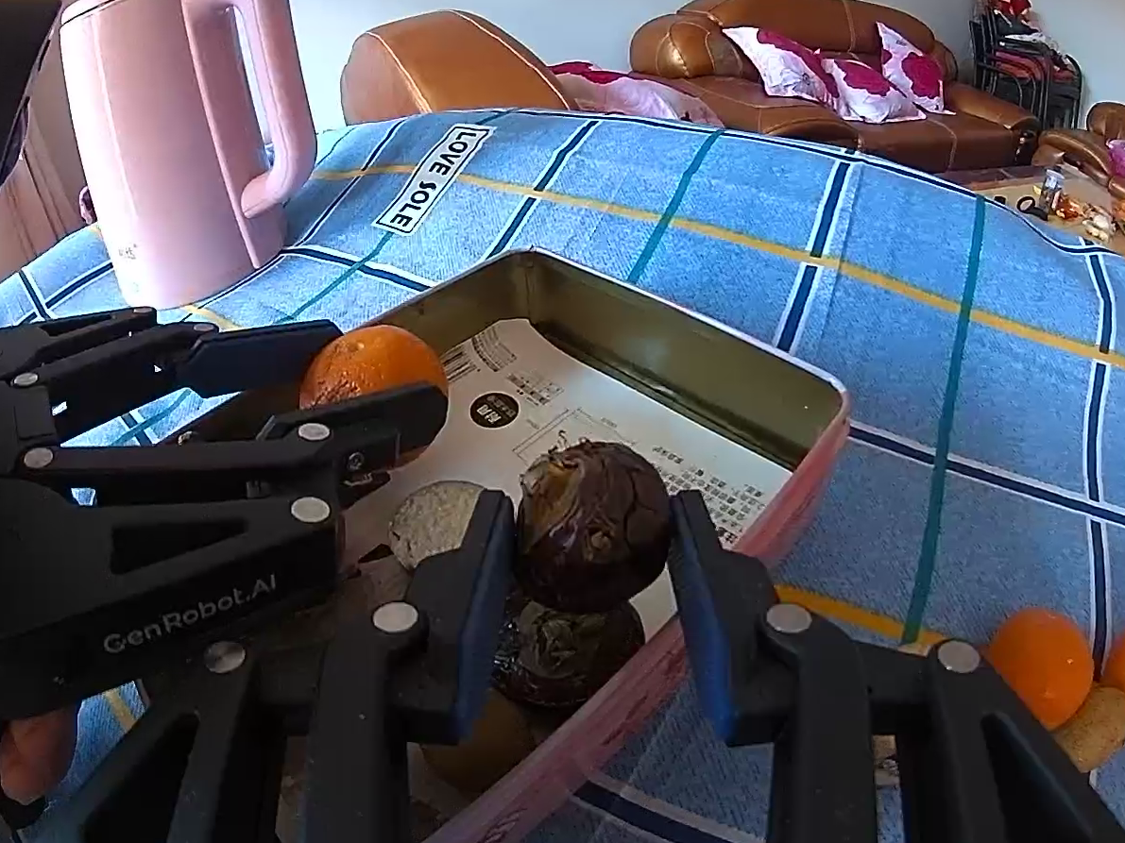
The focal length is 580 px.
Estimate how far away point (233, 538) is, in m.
0.077
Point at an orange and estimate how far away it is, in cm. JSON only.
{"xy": [1042, 655], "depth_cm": 10.3}
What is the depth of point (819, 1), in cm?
223.6
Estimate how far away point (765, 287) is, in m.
0.257
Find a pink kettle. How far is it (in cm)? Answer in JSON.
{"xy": [187, 191], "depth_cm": 28.4}
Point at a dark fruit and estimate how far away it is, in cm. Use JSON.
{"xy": [590, 527], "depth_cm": 10.4}
